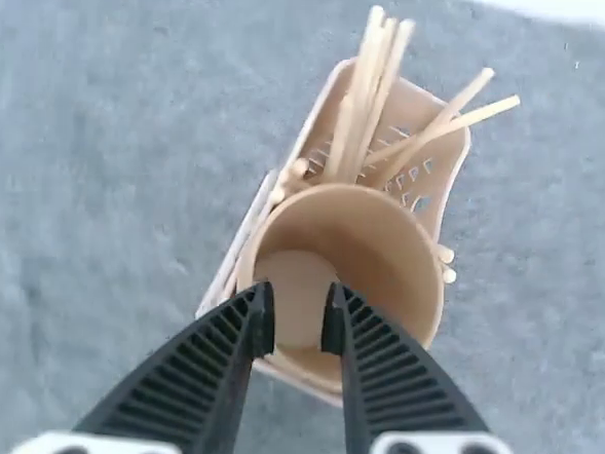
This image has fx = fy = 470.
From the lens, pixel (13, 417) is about 28.5 cm away.
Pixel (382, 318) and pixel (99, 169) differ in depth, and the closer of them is pixel (382, 318).
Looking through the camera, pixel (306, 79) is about 38.4 cm away.
